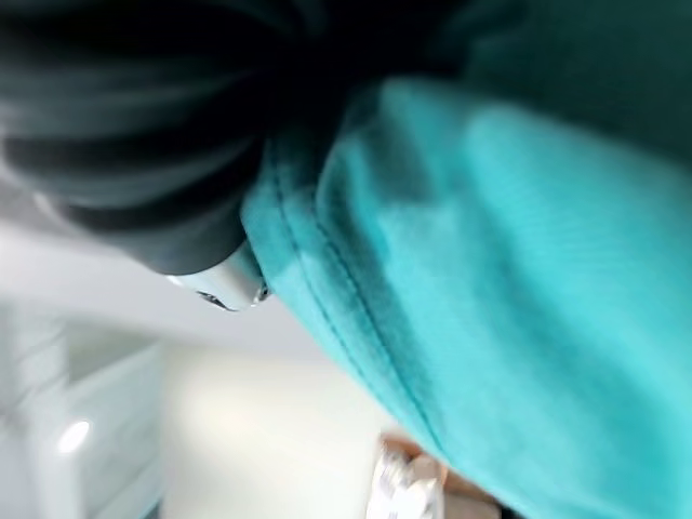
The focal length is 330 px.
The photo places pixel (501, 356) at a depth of 6 cm.
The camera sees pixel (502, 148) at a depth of 5 cm.
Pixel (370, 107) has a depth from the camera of 6 cm.
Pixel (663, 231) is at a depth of 4 cm.
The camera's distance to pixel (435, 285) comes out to 6 cm.
